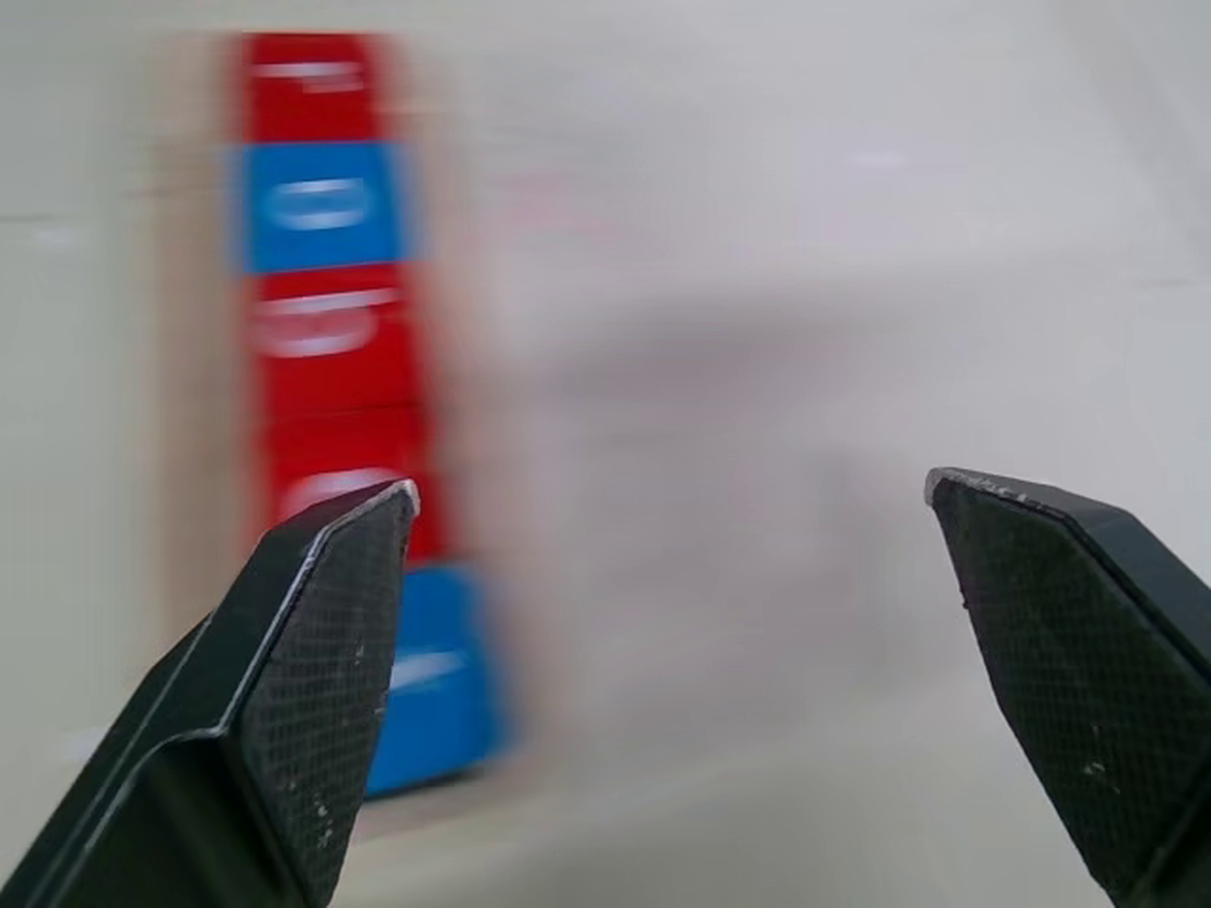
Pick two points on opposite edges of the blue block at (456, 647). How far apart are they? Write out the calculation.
True span ≈ 3.4 cm
Endpoints: (432, 780), (470, 573)
Span in pixels = √((470 - 432)² + (780 - 573)²) = 210 px
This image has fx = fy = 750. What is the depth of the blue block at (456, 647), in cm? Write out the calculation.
Distance from the camera = focal length · true span / span in pixels = 750 · 3.4 / 210 = 12.1 cm
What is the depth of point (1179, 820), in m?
0.061
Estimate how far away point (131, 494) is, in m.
0.129
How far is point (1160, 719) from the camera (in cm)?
6.2
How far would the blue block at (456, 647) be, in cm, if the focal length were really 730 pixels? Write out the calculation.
Distance from the camera = focal length · true span / span in pixels = 730 · 3.4 / 210 = 11.8 cm
